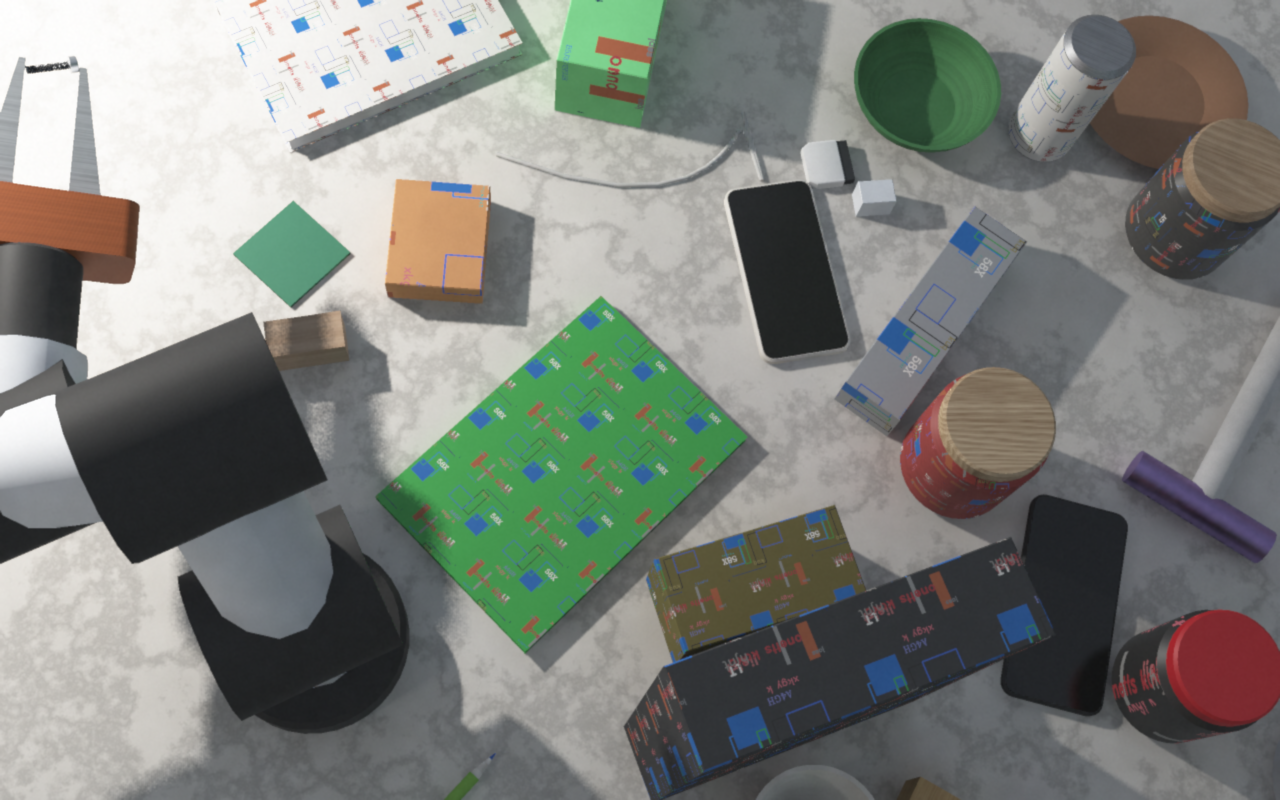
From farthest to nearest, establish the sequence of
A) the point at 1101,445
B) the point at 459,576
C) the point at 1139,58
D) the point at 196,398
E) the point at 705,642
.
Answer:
1. the point at 1139,58
2. the point at 1101,445
3. the point at 459,576
4. the point at 705,642
5. the point at 196,398

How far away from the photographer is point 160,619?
39.04 inches

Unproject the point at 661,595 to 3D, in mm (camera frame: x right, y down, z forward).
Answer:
(14, 131, 974)

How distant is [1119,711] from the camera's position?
1.024 m

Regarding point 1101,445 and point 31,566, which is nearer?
point 31,566

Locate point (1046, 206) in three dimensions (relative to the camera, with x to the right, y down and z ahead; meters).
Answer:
(0.320, -0.152, 1.146)

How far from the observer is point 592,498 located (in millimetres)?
1031

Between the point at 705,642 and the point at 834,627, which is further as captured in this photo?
the point at 705,642

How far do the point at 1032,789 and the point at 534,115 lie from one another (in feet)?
2.029

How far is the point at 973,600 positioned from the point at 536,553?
0.367 meters

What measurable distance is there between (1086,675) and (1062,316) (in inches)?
10.82

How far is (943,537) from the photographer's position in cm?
105.4

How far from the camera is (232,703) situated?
33.21 inches

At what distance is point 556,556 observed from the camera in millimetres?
1016

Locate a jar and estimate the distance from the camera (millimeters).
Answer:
[1197, 676], 930 millimeters

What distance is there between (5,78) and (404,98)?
0.303 meters

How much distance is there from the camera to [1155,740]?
1.019 m

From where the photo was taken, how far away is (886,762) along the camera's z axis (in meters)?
1.000

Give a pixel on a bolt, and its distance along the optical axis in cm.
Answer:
[55, 66], 93.2 cm
